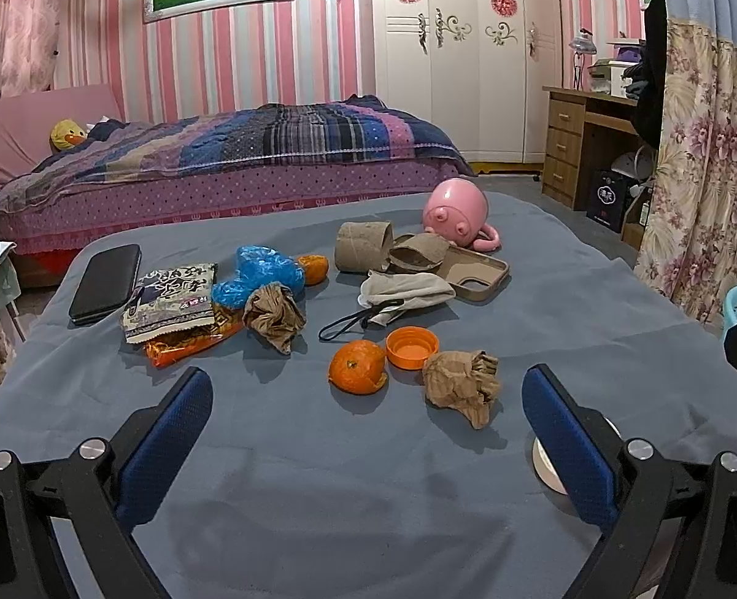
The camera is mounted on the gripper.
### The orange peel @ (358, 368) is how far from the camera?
It's about 26.0 cm away.

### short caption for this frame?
Gripper over a cluttered grey table in a bedroom

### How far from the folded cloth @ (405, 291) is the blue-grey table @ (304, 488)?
~19.1 cm

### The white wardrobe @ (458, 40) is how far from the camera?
The depth is 220.7 cm.

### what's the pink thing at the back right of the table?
a pink watering can

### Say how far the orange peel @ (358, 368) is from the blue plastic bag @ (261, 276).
The distance is about 12.3 cm.

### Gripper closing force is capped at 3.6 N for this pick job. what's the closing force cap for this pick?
The gripper closing force is capped at 3.6 N.

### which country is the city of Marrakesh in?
Morocco

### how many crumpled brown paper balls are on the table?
two

